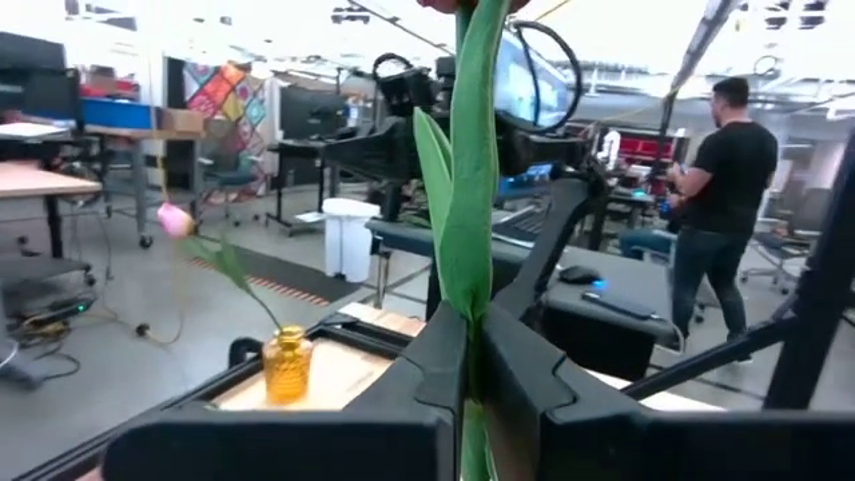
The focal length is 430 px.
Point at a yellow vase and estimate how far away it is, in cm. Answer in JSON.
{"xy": [286, 354], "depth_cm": 63.0}
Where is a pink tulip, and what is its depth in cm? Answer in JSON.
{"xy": [177, 221], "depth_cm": 55.8}
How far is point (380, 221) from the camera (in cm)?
124.9
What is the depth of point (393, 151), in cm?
42.0
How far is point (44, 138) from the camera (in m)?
2.57
